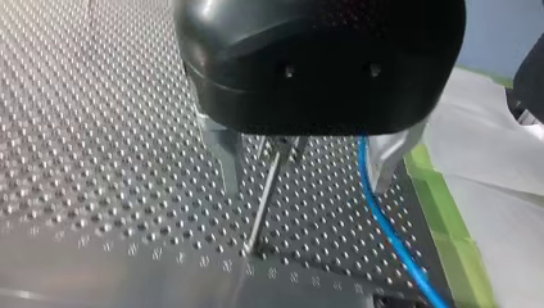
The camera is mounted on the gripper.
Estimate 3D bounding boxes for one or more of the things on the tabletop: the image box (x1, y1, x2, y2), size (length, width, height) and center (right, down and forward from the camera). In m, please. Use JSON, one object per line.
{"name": "silver metal rod", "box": [244, 151, 282, 254], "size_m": [0.009, 0.008, 0.107], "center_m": [-0.008, 0.046, 0.322]}

